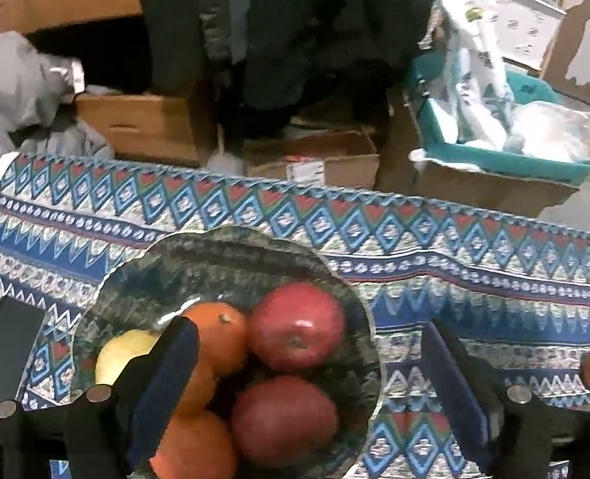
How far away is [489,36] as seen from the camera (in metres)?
0.509

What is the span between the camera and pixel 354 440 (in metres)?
0.213

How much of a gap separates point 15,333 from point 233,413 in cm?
25.0

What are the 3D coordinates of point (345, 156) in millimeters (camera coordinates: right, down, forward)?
(107, -176, 735)

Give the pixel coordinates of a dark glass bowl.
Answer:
[340, 294]

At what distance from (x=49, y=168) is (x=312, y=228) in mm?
347

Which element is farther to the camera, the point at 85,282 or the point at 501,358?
the point at 85,282

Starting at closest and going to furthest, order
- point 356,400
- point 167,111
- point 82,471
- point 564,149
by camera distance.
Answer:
point 82,471 < point 356,400 < point 564,149 < point 167,111

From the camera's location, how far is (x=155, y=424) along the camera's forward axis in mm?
78

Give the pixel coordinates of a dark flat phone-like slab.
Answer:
(0, 369)

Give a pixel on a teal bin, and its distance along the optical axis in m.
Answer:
(502,160), 0.479 m

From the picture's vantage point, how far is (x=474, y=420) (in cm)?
6.9

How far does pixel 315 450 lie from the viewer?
209 millimetres

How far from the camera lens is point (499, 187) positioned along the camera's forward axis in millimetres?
528

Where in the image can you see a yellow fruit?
(122, 355)

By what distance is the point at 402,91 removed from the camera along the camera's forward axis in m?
0.589

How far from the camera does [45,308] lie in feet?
0.992

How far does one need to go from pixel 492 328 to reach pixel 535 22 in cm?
67.0

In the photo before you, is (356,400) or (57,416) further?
(356,400)

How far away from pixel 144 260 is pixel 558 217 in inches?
43.58

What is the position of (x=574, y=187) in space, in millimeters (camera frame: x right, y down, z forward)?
(516, -91, 505)
